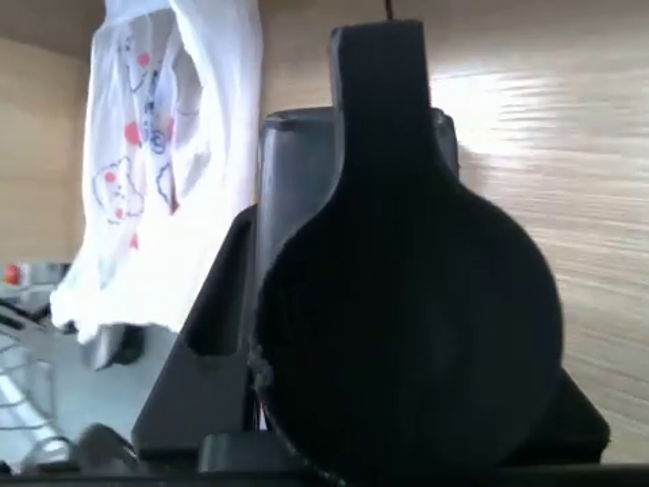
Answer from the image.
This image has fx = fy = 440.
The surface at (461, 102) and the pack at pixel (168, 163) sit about 0.32 m from each other.
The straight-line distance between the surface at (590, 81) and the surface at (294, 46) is 0.25 m.
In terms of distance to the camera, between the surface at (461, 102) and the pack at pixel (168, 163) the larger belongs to the pack at pixel (168, 163).
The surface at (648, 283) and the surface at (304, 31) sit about 0.32 m from each other.
